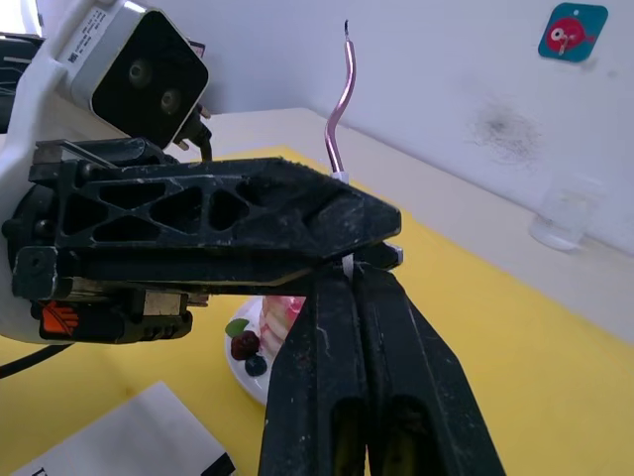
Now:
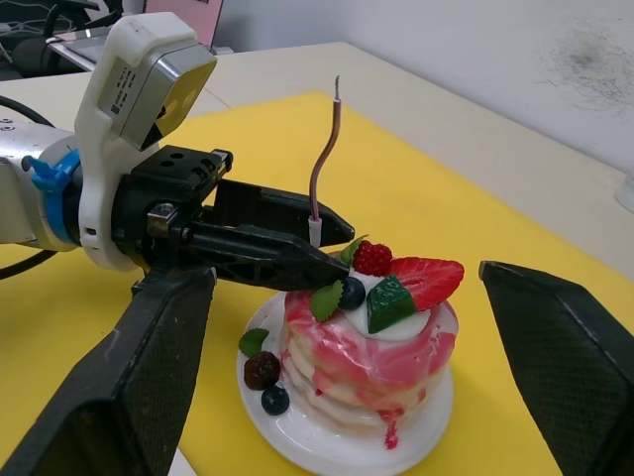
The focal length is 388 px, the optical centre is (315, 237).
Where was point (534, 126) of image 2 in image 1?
[465, 177]
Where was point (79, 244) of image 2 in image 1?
moved
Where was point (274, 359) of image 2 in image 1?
[255, 336]
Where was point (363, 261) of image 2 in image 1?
moved
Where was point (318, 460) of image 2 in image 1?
hidden
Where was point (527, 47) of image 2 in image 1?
[455, 114]
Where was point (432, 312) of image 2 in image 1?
hidden
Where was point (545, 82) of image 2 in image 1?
[470, 142]
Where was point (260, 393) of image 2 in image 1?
[243, 361]
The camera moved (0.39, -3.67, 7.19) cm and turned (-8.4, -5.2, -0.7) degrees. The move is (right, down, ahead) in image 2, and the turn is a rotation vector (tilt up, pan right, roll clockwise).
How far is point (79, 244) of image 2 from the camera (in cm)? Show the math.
Same point in image 1: it moved, so can't triangulate
Estimated depth: about 19.1 cm
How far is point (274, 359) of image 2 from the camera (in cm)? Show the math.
Same point in image 1: (255, 336)
Lens distortion: small
With the camera's turn undone = (255, 336) rotated by (8.4, 5.2, 0.7) degrees = (291, 276)
Parallax in y = 276 - 359 = -83 px
Pixels from centre = 276 - 237 = 39 px
Depth = (focal length * move down - pixels from centre * move ahead) / parallax = (388 * (-3.67) - 39 * 7.19) / (-83) = (-1423.96 - 280.41) / (-83) = -1704.37 / (-83) = 20.5 cm
